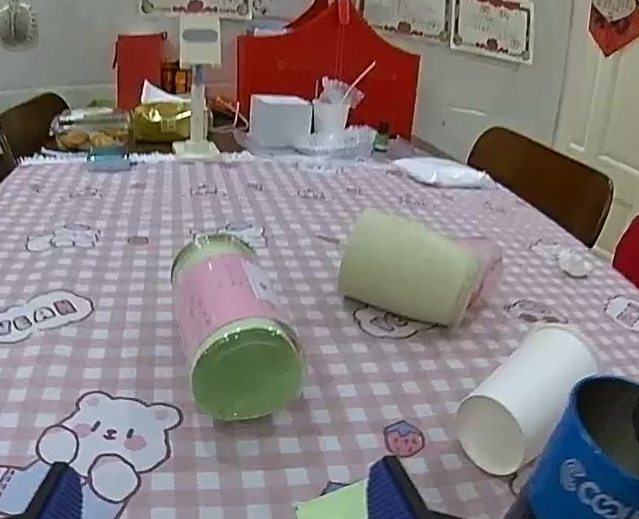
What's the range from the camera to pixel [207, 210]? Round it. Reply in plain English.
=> The depth of pixel [207, 210] is 25 in.
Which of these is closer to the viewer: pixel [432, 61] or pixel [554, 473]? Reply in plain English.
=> Depth-wise, of pixel [432, 61] and pixel [554, 473], the nearer is pixel [554, 473].
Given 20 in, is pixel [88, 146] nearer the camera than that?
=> No
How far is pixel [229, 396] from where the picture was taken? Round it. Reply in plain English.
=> The z-distance from the camera to pixel [229, 396] is 12 in.
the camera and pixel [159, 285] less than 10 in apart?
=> No
